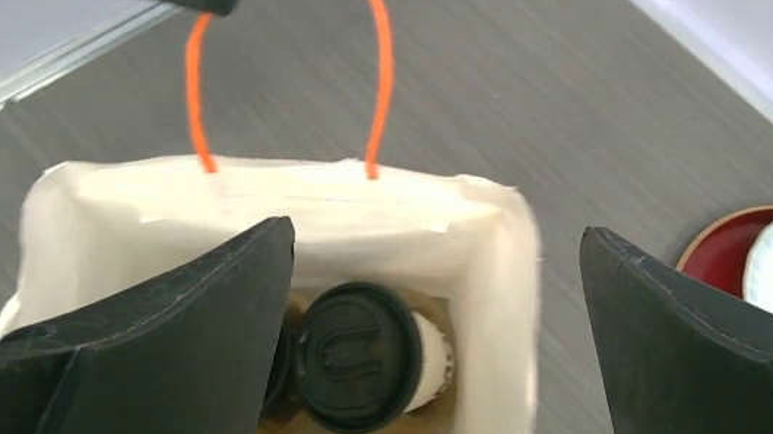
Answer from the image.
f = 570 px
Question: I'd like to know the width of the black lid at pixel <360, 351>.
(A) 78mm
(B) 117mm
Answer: A

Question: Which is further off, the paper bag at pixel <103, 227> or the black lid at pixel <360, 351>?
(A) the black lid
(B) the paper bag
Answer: A

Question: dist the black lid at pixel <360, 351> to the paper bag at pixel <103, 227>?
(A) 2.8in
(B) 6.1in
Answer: B

